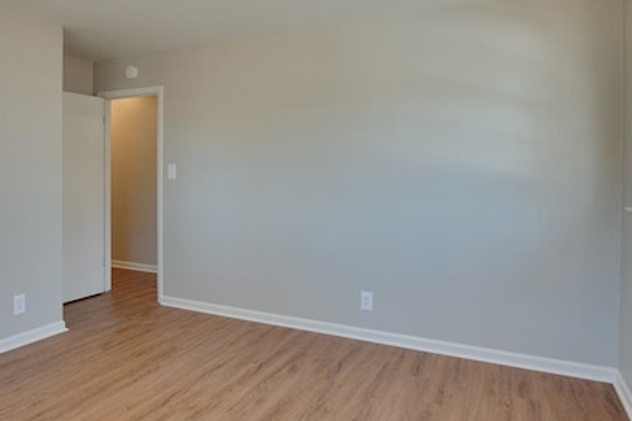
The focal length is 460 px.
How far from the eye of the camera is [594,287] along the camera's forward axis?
116 inches

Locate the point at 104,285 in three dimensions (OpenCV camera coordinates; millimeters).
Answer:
(-2166, 762, 4556)

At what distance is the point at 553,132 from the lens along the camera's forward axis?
293cm

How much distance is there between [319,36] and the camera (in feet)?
11.4

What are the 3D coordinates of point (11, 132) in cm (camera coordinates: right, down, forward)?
(-212, -54, 298)

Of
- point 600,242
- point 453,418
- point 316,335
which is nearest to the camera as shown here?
point 453,418

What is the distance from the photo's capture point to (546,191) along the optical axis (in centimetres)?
298

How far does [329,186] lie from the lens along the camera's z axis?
3.54 meters

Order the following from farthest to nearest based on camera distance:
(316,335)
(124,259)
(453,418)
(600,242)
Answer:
(124,259), (316,335), (600,242), (453,418)

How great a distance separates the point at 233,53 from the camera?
3.77m

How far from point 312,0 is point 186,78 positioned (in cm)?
155

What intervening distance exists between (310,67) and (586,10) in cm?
180

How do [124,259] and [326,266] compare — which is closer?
[326,266]

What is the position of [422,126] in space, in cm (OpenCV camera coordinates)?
(73, -59, 324)

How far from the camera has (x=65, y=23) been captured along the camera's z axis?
324 cm

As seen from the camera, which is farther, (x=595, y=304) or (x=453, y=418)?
(x=595, y=304)

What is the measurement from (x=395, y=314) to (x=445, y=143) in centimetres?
127

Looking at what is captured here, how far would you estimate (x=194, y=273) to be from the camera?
4097 mm

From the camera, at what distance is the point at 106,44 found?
380cm

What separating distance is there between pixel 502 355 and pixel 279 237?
177 centimetres

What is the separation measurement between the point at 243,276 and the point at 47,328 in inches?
60.8

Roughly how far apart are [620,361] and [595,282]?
0.45 meters
